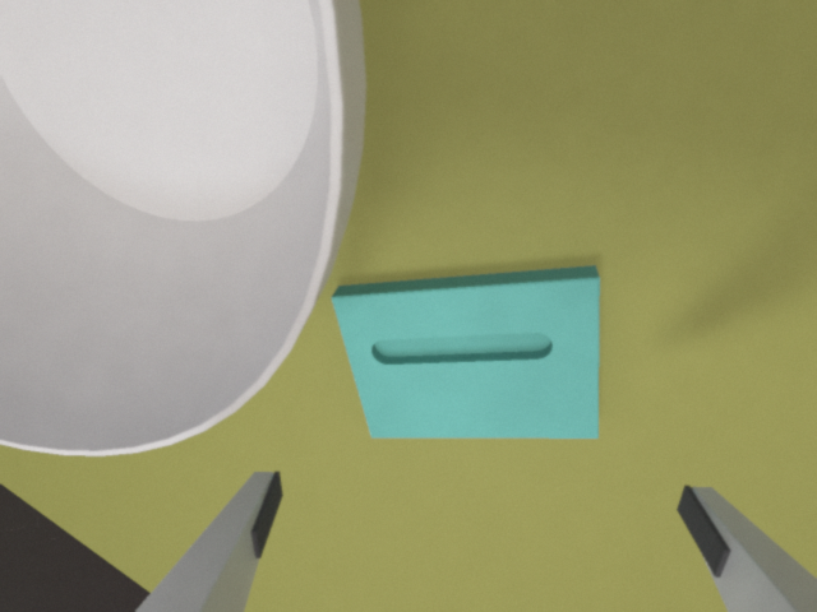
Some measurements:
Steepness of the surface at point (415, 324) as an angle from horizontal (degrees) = 0 deg
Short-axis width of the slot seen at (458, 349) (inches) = 0.4in
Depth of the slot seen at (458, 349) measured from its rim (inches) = 0.2in
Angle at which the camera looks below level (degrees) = 58 deg
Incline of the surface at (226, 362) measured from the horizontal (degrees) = 77 deg
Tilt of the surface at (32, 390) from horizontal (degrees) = 80 deg
